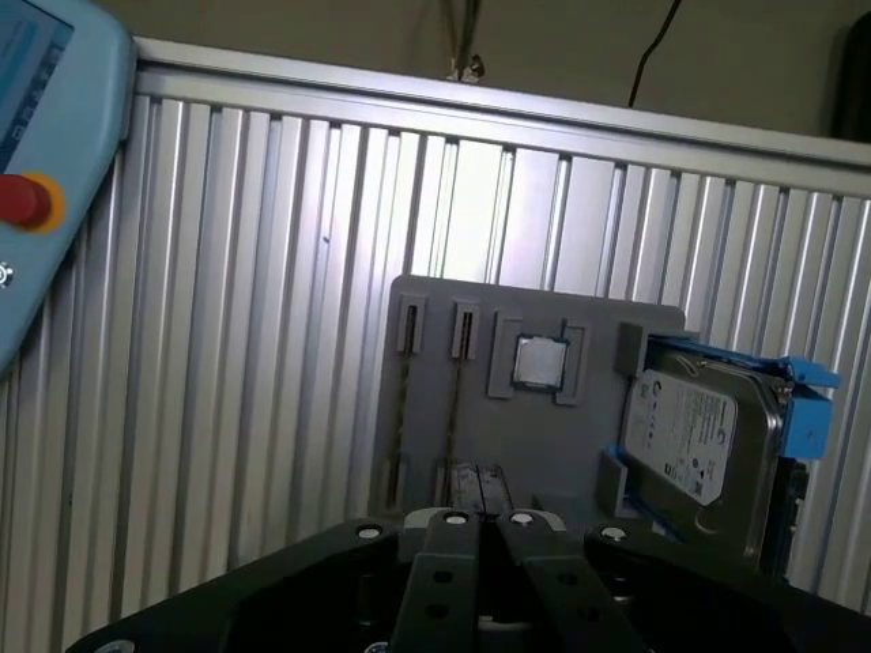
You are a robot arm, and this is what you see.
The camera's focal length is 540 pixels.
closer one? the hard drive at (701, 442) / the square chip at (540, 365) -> hard drive
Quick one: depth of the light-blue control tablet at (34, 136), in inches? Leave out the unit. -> 12.7
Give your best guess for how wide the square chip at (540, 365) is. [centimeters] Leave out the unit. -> 3.2
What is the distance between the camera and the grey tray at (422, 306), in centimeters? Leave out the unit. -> 34.3
